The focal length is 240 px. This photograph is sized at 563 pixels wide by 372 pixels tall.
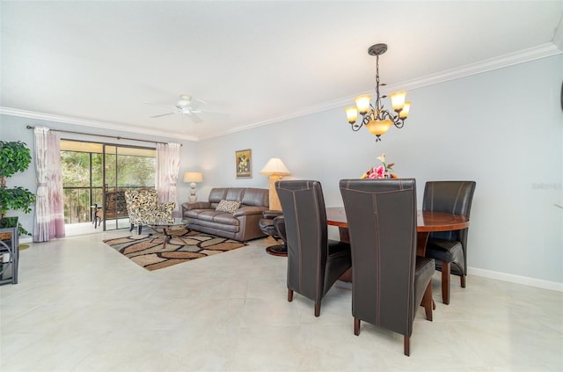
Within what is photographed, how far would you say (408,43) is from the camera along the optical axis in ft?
7.36

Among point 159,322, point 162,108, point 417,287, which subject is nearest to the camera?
point 417,287

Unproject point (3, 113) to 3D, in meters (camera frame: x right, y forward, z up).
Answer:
(-4.72, 4.07, 1.24)

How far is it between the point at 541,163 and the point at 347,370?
271 centimetres

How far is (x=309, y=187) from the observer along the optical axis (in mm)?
1741

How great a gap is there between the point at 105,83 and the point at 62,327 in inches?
111

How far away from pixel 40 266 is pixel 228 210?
275cm

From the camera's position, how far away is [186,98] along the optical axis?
3.49 metres

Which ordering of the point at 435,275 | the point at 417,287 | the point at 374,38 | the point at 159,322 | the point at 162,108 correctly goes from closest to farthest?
the point at 417,287 → the point at 159,322 → the point at 374,38 → the point at 435,275 → the point at 162,108

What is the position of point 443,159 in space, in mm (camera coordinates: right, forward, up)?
(1948, 2885, 317)

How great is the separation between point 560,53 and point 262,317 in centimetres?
362

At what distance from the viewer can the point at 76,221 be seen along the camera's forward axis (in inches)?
239

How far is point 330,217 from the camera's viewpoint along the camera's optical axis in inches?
81.8

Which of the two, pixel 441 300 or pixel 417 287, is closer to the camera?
pixel 417 287

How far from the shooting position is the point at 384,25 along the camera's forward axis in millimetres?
1967

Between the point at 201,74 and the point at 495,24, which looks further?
the point at 201,74

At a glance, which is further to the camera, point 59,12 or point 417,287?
point 59,12

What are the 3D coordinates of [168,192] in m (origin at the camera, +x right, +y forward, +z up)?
(-2.81, 5.98, -0.15)

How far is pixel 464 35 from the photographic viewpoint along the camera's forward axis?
2.13 m

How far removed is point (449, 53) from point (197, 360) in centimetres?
336

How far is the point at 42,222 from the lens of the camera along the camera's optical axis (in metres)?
4.29

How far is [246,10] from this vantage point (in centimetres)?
180

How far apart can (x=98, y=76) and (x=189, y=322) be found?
9.93 feet
